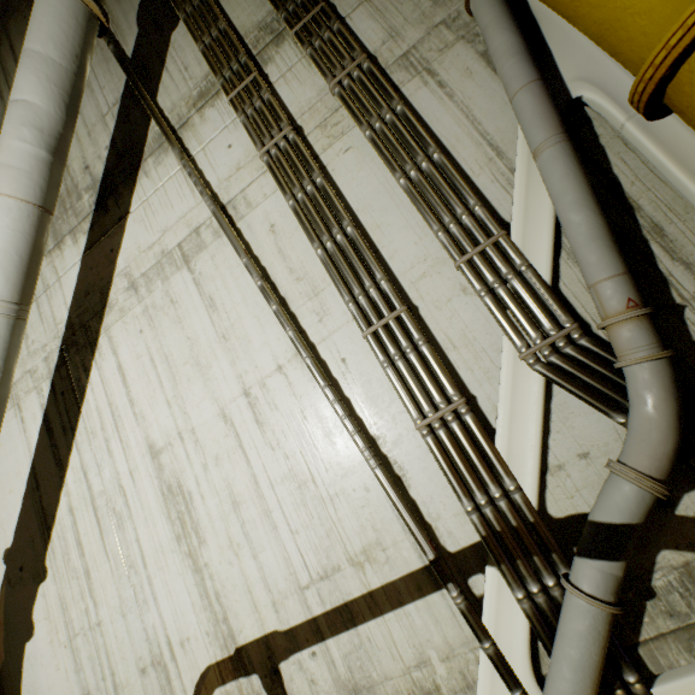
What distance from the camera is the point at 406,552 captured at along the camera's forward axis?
298 cm

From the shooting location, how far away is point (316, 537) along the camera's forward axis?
3.25 meters

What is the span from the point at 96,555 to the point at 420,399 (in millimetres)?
3856

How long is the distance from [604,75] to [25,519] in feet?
23.5

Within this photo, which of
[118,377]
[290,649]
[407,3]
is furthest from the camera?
[118,377]

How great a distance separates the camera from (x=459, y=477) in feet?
9.20

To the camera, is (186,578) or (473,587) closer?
(473,587)

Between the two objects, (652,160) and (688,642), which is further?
(652,160)

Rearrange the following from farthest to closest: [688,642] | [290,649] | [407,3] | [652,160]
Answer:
[407,3] → [290,649] → [652,160] → [688,642]

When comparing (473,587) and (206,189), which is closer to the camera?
(473,587)

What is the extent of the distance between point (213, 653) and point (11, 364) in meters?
3.21

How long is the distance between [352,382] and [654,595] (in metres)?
2.41

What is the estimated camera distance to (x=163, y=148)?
449 cm

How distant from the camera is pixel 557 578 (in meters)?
2.52

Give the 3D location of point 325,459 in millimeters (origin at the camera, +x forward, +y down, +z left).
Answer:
(3306, 957, 186)

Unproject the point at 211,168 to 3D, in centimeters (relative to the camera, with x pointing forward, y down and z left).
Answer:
(418, -197, 149)

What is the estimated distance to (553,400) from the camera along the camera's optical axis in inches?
109

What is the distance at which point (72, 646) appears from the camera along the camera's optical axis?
4.04 meters

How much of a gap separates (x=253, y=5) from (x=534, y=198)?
3.91 metres

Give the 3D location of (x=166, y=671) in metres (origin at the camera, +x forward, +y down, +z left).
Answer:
(3.60, 3.01, 1.68)

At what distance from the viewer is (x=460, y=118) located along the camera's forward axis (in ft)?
10.7

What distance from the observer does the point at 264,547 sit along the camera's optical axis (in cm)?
341

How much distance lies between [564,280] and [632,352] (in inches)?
29.1
